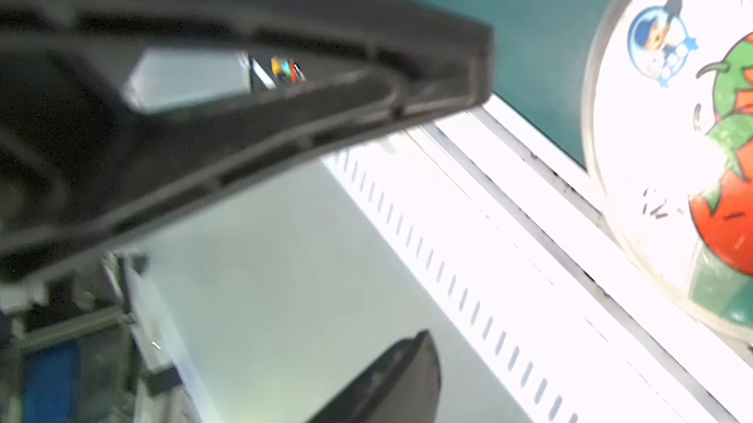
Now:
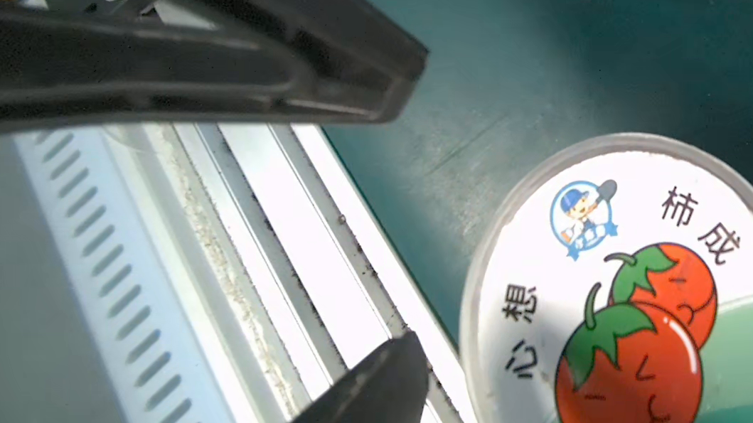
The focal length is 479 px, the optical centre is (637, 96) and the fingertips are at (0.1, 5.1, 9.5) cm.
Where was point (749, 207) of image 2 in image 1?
out of view
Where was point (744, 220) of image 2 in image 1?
out of view
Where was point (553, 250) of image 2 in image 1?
[645, 88]
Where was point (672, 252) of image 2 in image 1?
out of view
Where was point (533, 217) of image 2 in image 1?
[616, 65]
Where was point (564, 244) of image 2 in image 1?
[653, 78]
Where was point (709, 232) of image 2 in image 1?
out of view
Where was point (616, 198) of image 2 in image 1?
[685, 9]
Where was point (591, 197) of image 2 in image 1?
[661, 20]
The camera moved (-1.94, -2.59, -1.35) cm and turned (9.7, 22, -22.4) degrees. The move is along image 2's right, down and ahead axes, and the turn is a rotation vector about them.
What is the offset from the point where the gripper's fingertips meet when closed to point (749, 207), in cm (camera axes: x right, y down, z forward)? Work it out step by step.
Same point in image 1: out of view, so can't triangulate
Depth ≈ 11.3 cm
Right of the camera ≈ 2.6 cm
Down from the camera ≈ 2.4 cm
Offset = (right, down, depth) − fingertips = (2.6, 2.4, 11.3) − (0.1, 5.1, 9.5) = (2.5, -2.7, 1.8) cm
Would the fingertips close on that exact spot? no
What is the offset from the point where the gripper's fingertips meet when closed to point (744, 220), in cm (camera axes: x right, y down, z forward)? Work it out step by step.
Same point in image 1: out of view, so can't triangulate
Depth ≈ 11.2 cm
Right of the camera ≈ 2.5 cm
Down from the camera ≈ 2.7 cm
Offset = (right, down, depth) − fingertips = (2.5, 2.7, 11.2) − (0.1, 5.1, 9.5) = (2.4, -2.4, 1.7) cm
Would the fingertips close on that exact spot? no
